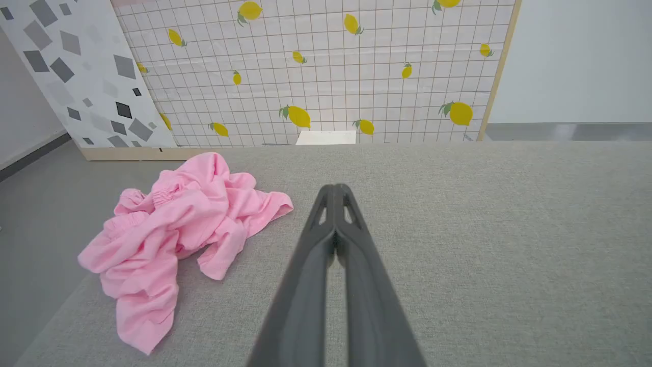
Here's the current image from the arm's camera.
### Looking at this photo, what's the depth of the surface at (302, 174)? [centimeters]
about 38.0 centimeters

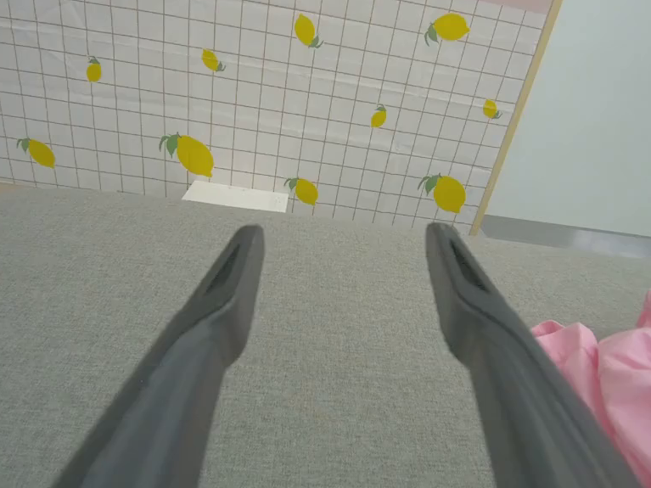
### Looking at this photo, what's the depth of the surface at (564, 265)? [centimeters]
about 43.4 centimeters

